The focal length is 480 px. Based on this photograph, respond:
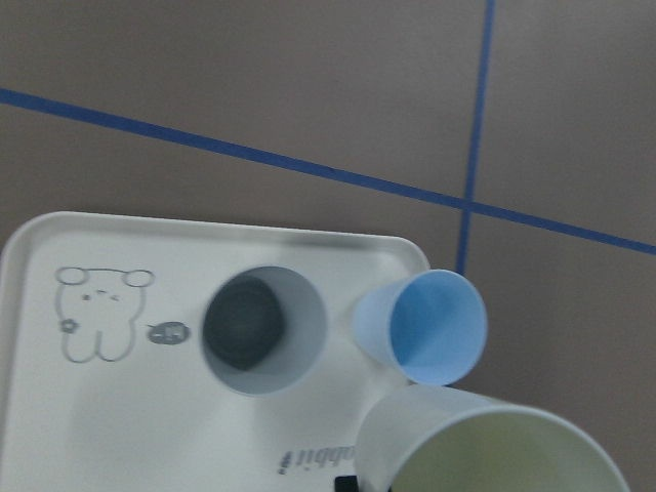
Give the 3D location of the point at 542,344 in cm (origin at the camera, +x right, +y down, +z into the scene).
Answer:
(18.8, 8.5, 41.9)

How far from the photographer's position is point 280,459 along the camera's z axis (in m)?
0.34

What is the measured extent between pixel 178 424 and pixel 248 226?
14.4 centimetres

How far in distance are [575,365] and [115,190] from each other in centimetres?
40.8

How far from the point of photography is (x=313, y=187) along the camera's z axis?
371 mm

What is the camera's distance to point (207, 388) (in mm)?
328

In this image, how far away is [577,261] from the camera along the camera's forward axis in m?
0.44

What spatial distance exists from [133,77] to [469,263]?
30.0 centimetres

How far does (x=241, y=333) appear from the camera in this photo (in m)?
0.34

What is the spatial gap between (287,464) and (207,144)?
238mm

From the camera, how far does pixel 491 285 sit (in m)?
0.41

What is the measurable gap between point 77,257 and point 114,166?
67mm

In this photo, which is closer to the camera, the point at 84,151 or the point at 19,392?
the point at 19,392

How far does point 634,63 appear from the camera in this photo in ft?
1.62

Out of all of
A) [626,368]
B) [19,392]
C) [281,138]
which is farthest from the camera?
[626,368]

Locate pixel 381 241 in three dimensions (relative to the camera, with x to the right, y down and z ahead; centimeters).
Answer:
(4.2, -0.6, 37.6)

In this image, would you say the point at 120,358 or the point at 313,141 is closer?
the point at 120,358

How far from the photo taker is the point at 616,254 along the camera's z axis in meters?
0.46

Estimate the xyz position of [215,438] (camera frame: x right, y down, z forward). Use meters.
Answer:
(-0.077, 0.130, 0.326)

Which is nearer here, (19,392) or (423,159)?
(19,392)

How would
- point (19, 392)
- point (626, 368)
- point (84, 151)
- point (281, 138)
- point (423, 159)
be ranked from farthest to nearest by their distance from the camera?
1. point (626, 368)
2. point (423, 159)
3. point (281, 138)
4. point (84, 151)
5. point (19, 392)

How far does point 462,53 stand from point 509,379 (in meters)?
0.29

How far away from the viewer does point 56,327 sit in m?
0.30
